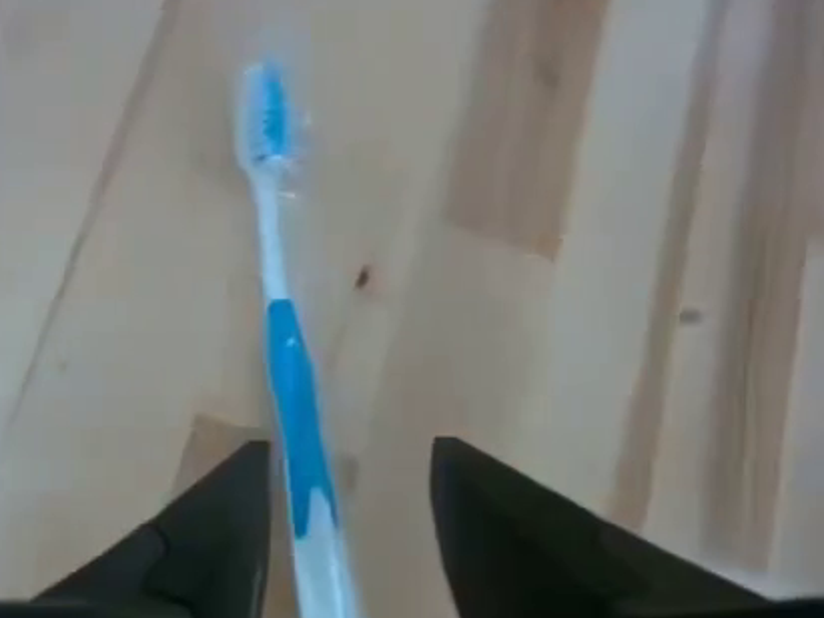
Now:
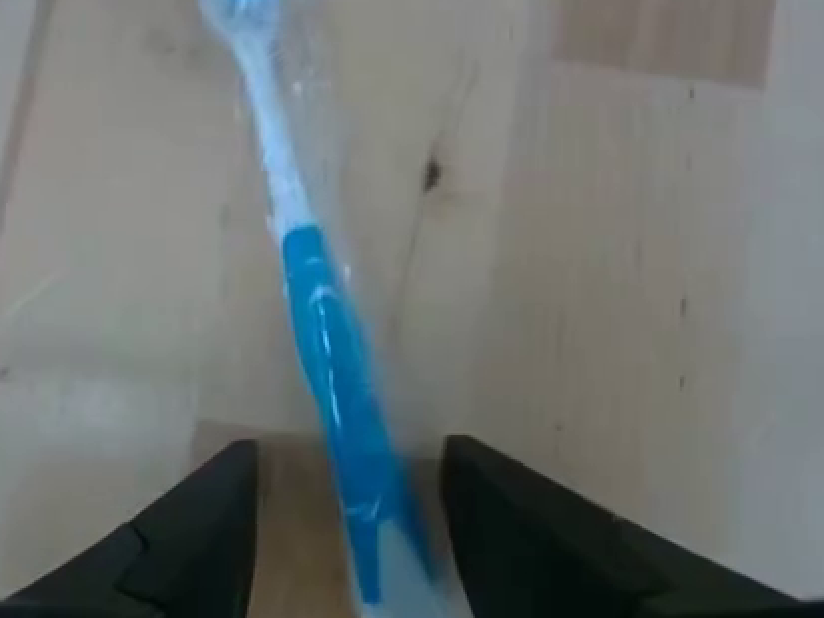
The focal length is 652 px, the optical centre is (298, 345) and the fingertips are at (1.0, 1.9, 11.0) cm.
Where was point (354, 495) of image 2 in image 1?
[292, 470]
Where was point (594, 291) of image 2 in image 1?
[450, 367]
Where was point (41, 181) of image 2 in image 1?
[109, 239]
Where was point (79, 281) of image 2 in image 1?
[125, 311]
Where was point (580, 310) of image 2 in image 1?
[441, 377]
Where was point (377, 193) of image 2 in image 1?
[329, 287]
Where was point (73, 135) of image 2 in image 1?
[136, 214]
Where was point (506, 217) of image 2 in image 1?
[403, 313]
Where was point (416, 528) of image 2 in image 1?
[330, 494]
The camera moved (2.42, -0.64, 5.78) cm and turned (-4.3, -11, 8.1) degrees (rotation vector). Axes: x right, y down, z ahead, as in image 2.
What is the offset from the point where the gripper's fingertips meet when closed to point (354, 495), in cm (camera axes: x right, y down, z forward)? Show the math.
In image 1: (292, 470)
Lens distortion: small
Corrected for the turn = (292, 470) rotated by (4.3, 11, -8.1) degrees = (432, 412)
Shift in y = 412 - 495 = -83 px
Pixels from centre = 412 - 345 = 67 px
Depth = (focal length × move down - pixels from centre × move ahead) / shift = (652 × (-0.64) - 67 × 5.78) / (-83) = (-417.28 - 387.26) / (-83) = -804.54 / (-83) = 9.7 cm
Right of the camera = (x - centre x) × depth / focal length = (354 - 298) × 9.7 / 652 = 0.8 cm
Down from the camera = (y - centre y) × depth / focal length = (495 - 345) × 9.7 / 652 = 2.2 cm
Offset = (right, down, depth) - fingertips = (0.8, 2.2, 9.7) - (1.0, 1.9, 11.0) = (-0.2, 0.3, -1.3) cm
If I closed now, would that point be between the fingertips? yes
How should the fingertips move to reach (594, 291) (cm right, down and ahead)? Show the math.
In image 1: (450, 367)
Lens distortion: small
Corrected for the turn = (450, 367) rotated by (4.3, 11, -8.1) degrees = (588, 285)
Shift in x = 588 - 594 = -6 px, too small to triangulate
Depth by eye ≈ 10.8 cm
Right of the camera = (x - centre x) × depth / focal length = (594 - 298) × 10.8 / 652 = 4.9 cm
Down from the camera = (y - centre y) × depth / focal length = (291 - 345) × 10.8 / 652 = -0.9 cm
Offset = (right, down, depth) - fingertips = (4.9, -0.9, 10.8) - (1.0, 1.9, 11.0) = (3.9, -2.8, -0.2) cm
If I closed now, would that point be between the fingertips? no
